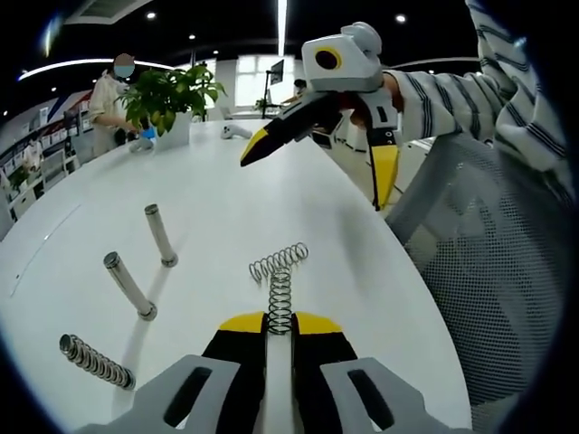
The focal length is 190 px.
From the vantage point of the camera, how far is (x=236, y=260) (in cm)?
16.5

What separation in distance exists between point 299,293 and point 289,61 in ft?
19.01

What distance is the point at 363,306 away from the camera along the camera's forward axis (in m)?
0.13

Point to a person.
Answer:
(107,103)

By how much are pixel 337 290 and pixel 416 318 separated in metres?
0.08

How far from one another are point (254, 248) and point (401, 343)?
0.503ft

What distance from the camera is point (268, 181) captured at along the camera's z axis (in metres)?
0.32

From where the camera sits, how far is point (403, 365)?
8.6cm

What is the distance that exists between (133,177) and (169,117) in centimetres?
28.1

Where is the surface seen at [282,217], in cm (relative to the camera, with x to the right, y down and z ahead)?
(-0.3, -0.9, 22.8)

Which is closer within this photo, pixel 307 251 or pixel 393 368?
pixel 393 368

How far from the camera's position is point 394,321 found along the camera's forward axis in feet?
0.39

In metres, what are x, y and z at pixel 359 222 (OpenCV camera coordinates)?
(0.095, -0.002, 0.230)

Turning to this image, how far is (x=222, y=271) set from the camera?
0.500 feet

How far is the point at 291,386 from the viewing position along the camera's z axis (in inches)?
3.21

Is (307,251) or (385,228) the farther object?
(385,228)

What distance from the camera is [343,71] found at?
0.13 m

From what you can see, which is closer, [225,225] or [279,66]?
[225,225]
